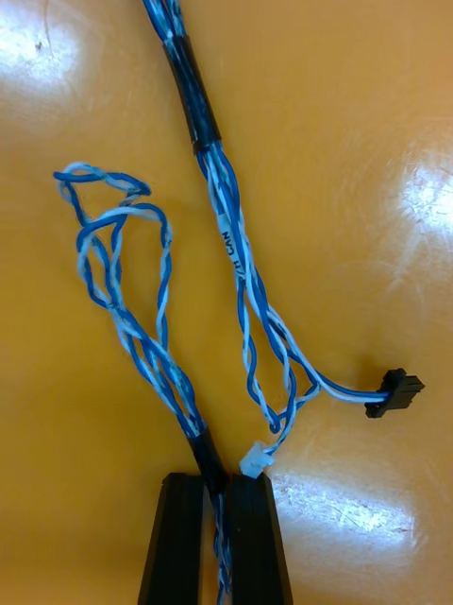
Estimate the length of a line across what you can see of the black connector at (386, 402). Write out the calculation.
True size ≈ 1.3 cm
Edges: (373, 418), (409, 375)
Size in the image = √((409 − 373)² + (418 − 375)²) = 56 px
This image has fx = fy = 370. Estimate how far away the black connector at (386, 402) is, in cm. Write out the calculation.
Depth = focal length × true size ÷ size in the image = 370 × 1.3 ÷ 56 = 8.6 cm
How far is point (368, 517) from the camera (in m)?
0.10
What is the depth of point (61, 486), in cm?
10.0
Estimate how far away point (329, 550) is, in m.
0.11
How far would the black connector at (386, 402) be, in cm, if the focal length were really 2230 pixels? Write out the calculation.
Depth = focal length × true size ÷ size in the image = 2230 × 1.3 ÷ 56 = 51.8 cm
